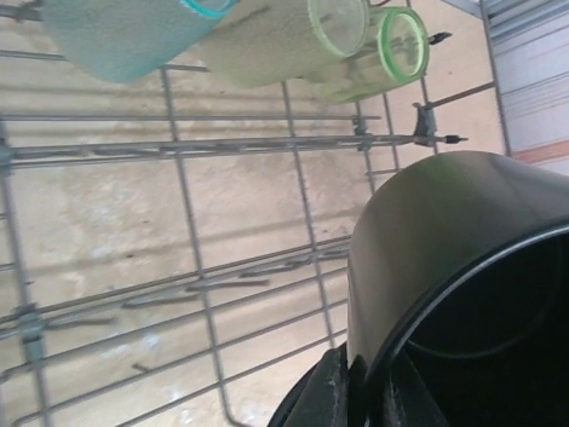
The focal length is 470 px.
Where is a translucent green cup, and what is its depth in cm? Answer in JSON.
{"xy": [391, 61], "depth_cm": 38.0}
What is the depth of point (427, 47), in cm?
40.7
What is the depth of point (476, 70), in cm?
73.8
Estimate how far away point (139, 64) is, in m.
0.29
